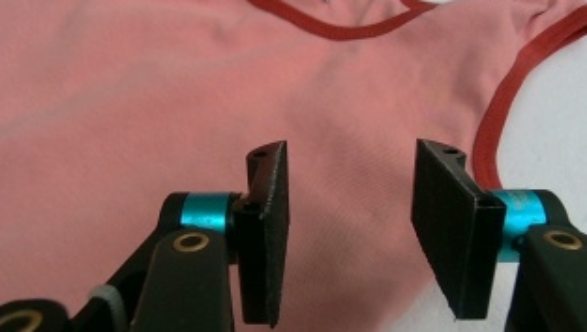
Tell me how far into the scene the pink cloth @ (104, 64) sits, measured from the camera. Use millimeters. 169 mm from the camera.
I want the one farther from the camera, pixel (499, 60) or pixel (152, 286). Pixel (499, 60) is further.
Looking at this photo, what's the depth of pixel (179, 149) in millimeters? Roughly 151 mm from the viewpoint.
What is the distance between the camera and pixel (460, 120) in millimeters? Approximately 167 mm.
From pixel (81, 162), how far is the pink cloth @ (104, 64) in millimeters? Somewhere around 47 mm.
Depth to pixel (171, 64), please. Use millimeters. The camera is 172 mm from pixel (171, 64).
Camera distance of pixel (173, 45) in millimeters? Close to 178 mm.
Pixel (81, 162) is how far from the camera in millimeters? Roughly 145 mm.
